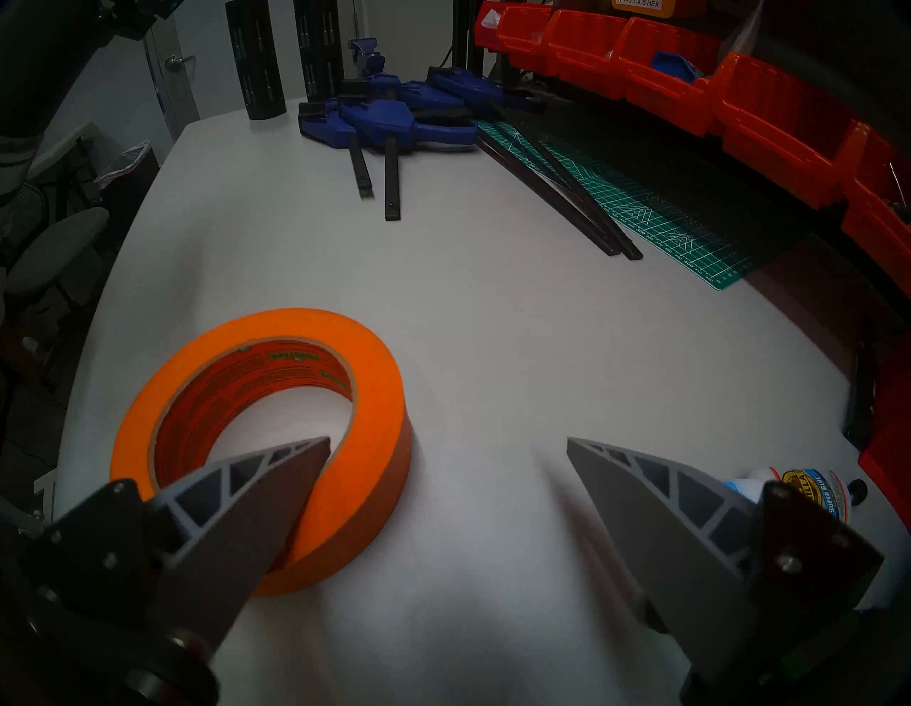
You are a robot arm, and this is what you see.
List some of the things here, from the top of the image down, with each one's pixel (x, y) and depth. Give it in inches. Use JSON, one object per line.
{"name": "red plastic bin", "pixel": [521, 28], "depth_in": 14.1}
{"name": "red plastic bin", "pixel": [484, 37], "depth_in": 16.8}
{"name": "red plastic bin", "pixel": [581, 45], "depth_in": 12.0}
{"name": "black cylindrical stand", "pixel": [269, 60], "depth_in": 17.6}
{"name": "white door", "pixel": [168, 66], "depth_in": 50.2}
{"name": "red plastic bin", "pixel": [688, 106], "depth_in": 8.4}
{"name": "green cutting mat", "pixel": [721, 261], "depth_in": 10.1}
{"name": "orange tape roll", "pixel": [169, 431], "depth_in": 4.5}

